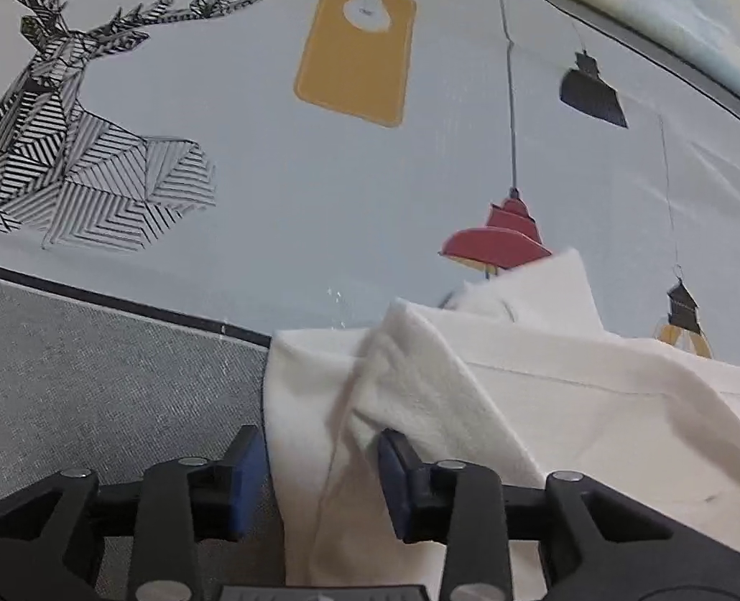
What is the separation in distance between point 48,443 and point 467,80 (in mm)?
295

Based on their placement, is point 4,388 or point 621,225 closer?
point 4,388

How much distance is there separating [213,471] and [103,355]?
0.120 metres

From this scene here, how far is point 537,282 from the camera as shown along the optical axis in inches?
9.51

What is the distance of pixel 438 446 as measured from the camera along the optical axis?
168mm

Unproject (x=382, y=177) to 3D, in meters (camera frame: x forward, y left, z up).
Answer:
(0.260, -0.007, 0.061)

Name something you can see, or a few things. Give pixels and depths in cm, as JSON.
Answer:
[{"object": "white garment", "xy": [555, 406], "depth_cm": 20.7}, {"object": "red hanging lamp", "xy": [494, 243], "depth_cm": 27.0}, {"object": "yellow lamp tag", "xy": [356, 47], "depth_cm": 28.7}, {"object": "bed sheet", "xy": [268, 154], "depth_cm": 24.5}]

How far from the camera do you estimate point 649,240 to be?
315mm

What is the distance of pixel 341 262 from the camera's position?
0.782 ft

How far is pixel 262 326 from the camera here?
218 millimetres

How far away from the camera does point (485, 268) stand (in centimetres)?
26.3

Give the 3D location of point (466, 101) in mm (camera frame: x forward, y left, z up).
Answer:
(299, -58, 117)

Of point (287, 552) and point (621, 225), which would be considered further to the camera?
point (621, 225)

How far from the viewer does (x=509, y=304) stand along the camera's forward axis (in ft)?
0.739

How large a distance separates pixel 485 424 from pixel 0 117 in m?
0.259

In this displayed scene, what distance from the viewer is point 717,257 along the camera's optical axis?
1.110ft

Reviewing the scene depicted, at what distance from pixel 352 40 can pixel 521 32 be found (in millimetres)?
141

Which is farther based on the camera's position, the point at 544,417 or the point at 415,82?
the point at 415,82
